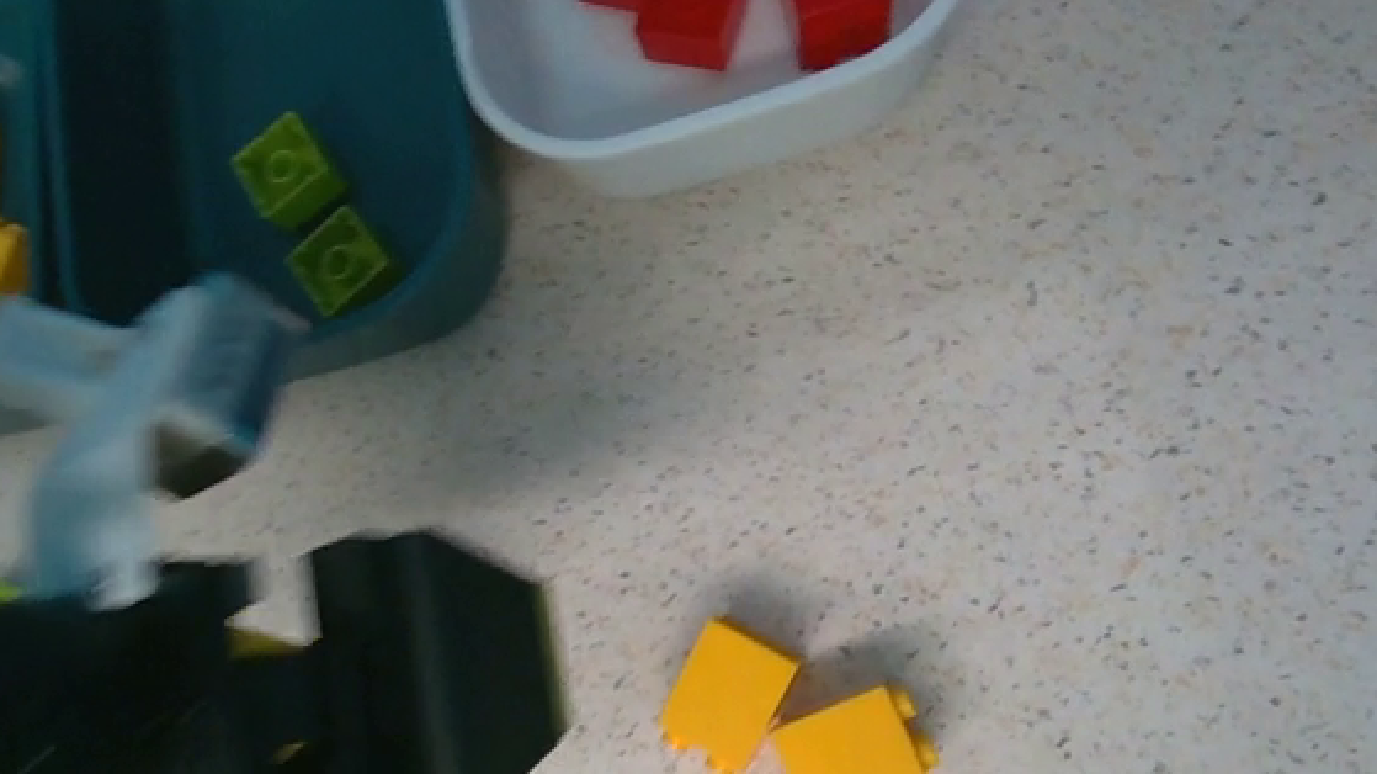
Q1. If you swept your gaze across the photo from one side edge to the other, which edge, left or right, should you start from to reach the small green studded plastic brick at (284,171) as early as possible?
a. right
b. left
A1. b

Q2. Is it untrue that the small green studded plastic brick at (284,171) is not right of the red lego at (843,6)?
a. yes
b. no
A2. b

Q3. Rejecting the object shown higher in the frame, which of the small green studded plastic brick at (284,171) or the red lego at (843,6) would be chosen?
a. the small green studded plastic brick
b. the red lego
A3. a

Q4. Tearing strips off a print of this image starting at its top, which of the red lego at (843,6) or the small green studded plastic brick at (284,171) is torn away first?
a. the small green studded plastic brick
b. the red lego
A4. b

